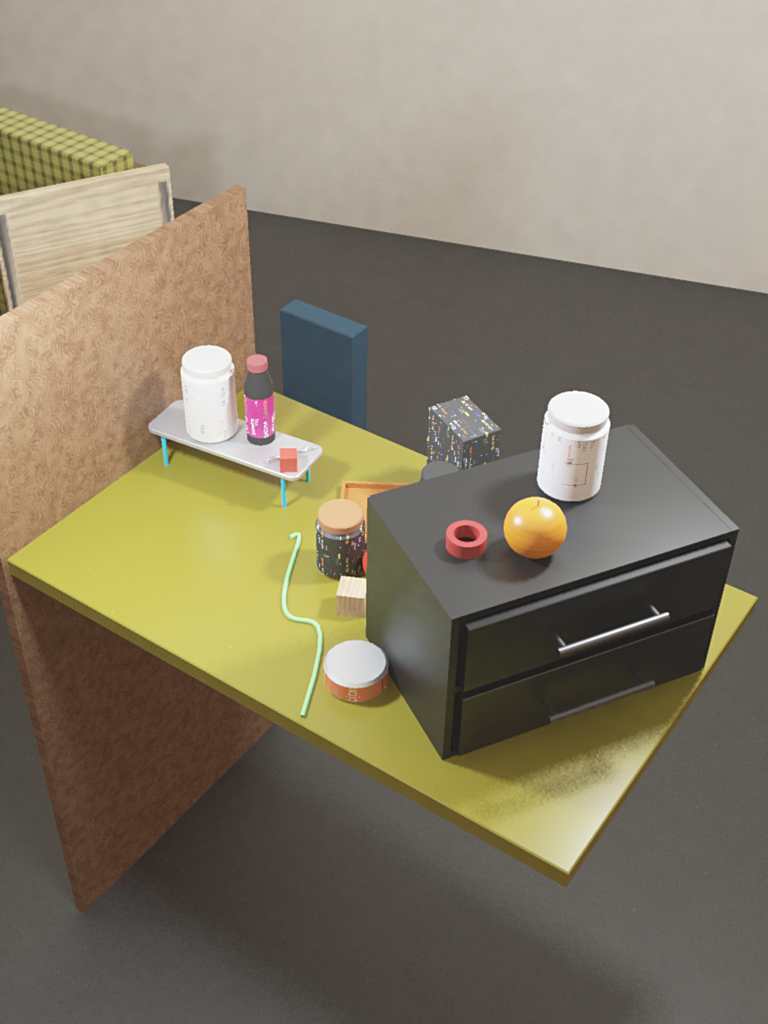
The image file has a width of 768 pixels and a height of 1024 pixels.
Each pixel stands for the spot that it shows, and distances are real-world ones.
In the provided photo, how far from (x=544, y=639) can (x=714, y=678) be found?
1536 mm

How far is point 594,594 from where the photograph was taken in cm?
152.0

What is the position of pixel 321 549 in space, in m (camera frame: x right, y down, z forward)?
(-0.089, 0.053, 1.837)

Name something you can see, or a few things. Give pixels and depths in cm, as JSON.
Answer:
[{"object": "jar", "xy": [573, 446], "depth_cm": 155.8}]

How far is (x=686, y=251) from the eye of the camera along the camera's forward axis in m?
4.270

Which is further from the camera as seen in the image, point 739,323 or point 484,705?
point 739,323

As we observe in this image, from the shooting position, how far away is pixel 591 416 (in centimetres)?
155.5

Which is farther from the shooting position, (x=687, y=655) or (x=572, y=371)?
(x=572, y=371)

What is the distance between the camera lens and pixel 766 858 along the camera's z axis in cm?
257.2

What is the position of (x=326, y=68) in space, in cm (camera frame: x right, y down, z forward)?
(-18.9, -145.7, 425.3)

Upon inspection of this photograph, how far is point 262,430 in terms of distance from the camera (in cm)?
197.1

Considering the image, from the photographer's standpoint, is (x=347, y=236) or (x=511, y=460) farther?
(x=347, y=236)

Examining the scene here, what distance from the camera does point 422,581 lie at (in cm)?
151.1

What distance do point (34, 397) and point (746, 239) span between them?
2987 millimetres

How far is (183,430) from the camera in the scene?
2.017m

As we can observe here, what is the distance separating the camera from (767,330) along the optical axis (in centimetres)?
409.6

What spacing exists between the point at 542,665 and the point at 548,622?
0.073m

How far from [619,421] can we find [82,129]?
230.6cm
